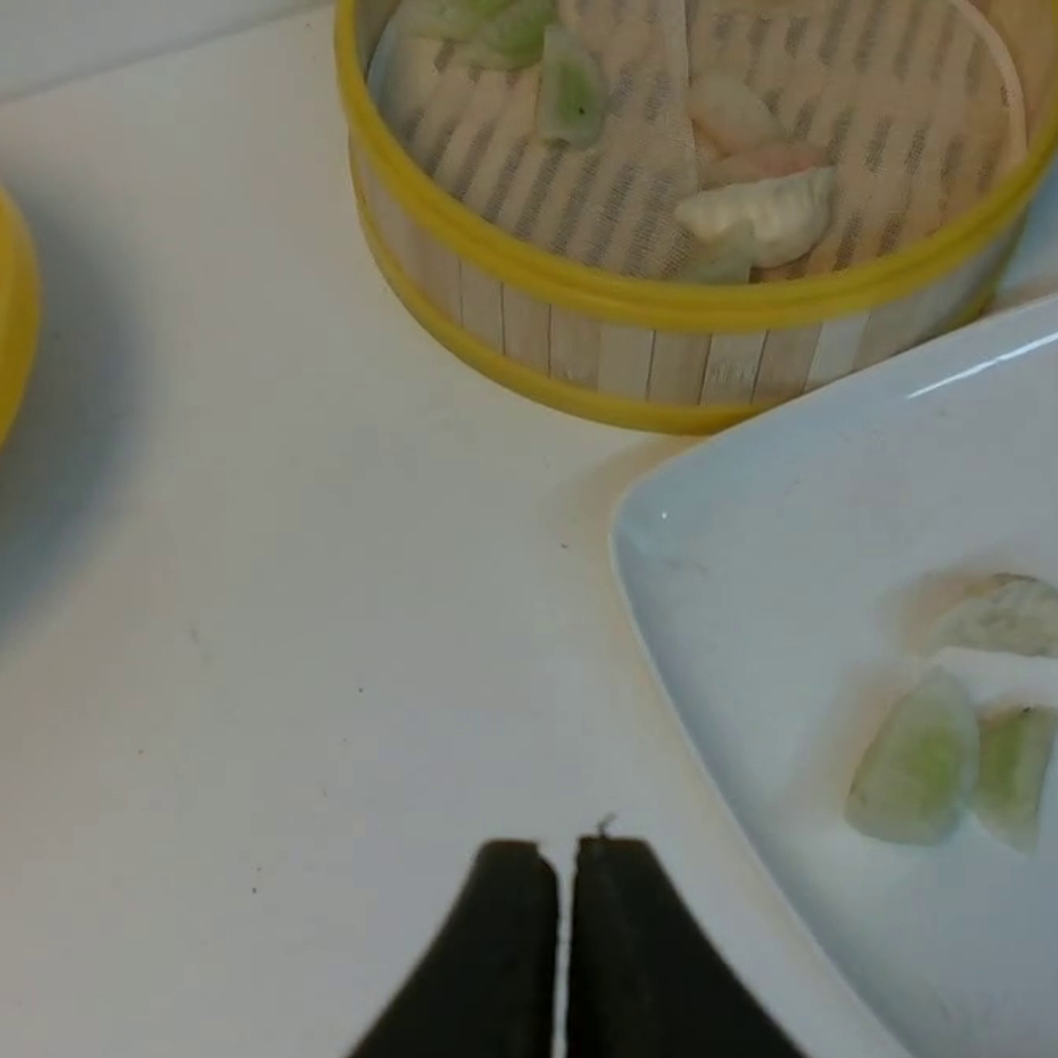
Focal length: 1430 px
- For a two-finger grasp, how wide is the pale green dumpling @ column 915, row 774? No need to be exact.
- about 3 cm
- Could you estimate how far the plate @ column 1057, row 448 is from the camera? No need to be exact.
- about 50 cm
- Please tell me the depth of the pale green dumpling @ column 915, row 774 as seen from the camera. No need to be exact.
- about 43 cm
